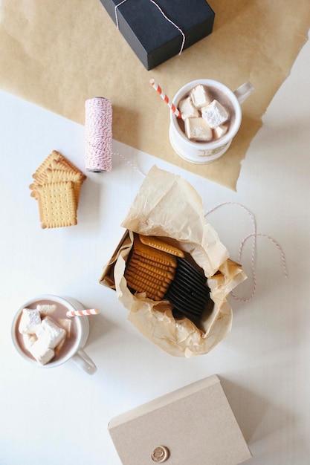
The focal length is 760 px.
Give the depth of the white mug with hot chocolate near <52, 333> relative to the camera. Report lengths in inches. About 39.9 in
What's the depth to the beige cardboard box near <181, 428>? Report lengths in inches. About 40.0 in
Could you tell me how long the paper-wrapped package of biscuits is in the real world? Report lengths in inches. About 10.0 in
Tell me if the second white mug near <212, 145> is wider than 2 in. Write 1 for yes and 0 for no. 1
How far off is the paper-wrapped package of biscuits from whoever took this picture? Report lengths in inches. About 40.6 in
